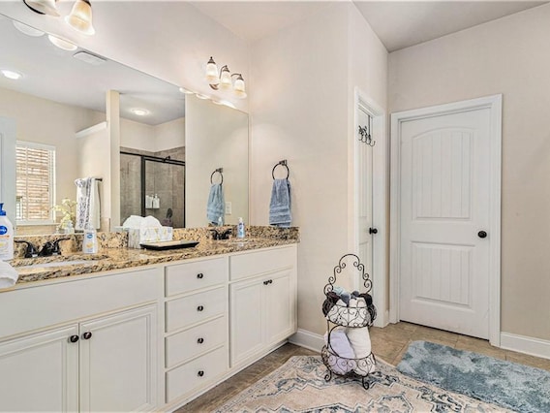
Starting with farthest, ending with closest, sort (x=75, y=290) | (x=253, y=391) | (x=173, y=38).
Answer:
(x=173, y=38)
(x=253, y=391)
(x=75, y=290)

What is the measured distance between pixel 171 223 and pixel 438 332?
8.31 ft

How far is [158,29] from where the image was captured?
2.17 meters

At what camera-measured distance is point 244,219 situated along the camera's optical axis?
2852 millimetres

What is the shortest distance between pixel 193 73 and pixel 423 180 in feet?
7.46

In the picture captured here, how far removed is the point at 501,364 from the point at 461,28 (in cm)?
273

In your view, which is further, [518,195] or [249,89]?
[249,89]

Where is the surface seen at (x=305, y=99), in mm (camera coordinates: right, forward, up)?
(255, 2578, 892)

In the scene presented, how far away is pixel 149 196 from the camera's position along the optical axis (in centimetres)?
219

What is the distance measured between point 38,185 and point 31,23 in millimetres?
834

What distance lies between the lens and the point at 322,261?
2.47 metres

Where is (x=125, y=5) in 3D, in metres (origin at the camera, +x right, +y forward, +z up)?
(-0.95, 1.97, 1.27)

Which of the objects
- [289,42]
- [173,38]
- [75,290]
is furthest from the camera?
[289,42]

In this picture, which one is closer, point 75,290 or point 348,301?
point 75,290

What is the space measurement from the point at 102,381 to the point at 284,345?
4.88ft

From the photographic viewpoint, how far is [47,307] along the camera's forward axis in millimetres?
1234

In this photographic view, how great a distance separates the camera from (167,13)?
2.21m

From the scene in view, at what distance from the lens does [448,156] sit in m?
2.81

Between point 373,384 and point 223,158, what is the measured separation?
6.68ft

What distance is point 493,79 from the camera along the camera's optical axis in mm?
2557

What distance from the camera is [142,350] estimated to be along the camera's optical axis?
1531 millimetres

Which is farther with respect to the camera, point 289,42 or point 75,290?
point 289,42

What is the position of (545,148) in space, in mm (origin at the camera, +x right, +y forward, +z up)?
(2060, 2336, 438)
